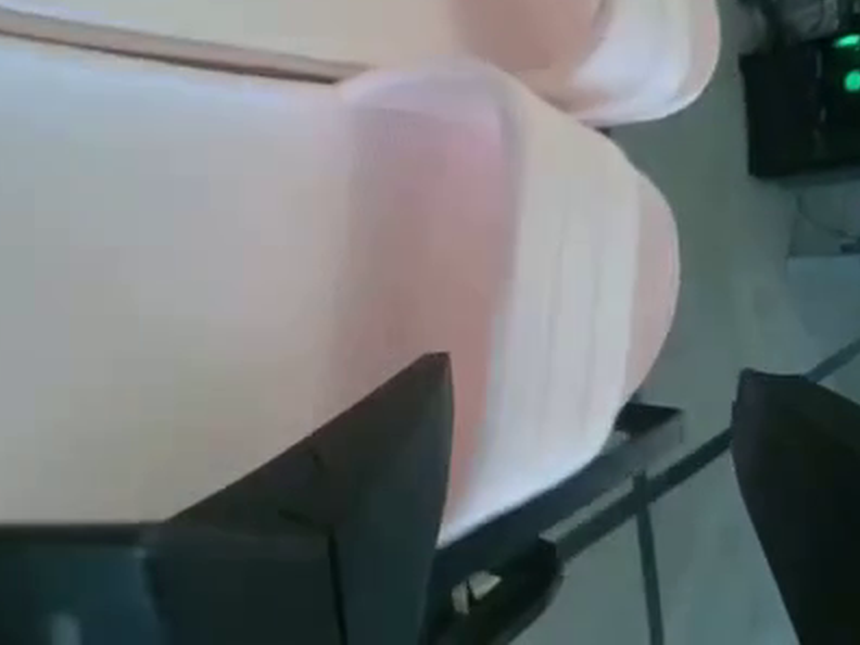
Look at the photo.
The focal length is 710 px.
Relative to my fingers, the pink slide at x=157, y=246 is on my left.
